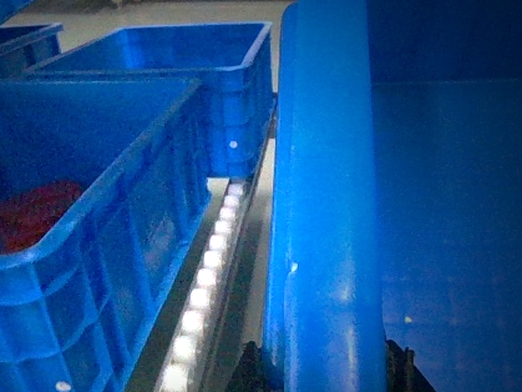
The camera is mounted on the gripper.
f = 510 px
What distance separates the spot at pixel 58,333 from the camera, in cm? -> Approximately 32.0 centimetres.
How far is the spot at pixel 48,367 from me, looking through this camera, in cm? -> 33.1 centimetres, roughly.
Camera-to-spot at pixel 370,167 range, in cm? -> 9.3 centimetres from the camera.
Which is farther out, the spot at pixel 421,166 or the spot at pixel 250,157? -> The spot at pixel 250,157 is further away.
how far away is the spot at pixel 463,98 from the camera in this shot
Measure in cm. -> Close to 30.3 centimetres.
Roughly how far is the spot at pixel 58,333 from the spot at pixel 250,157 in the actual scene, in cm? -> I get 47.3 centimetres.
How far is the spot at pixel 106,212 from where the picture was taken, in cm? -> About 38.0 centimetres.
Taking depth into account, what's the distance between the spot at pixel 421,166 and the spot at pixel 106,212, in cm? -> ~22.9 centimetres
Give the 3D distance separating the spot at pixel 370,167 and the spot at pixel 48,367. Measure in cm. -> Straight line: 31.2 centimetres.
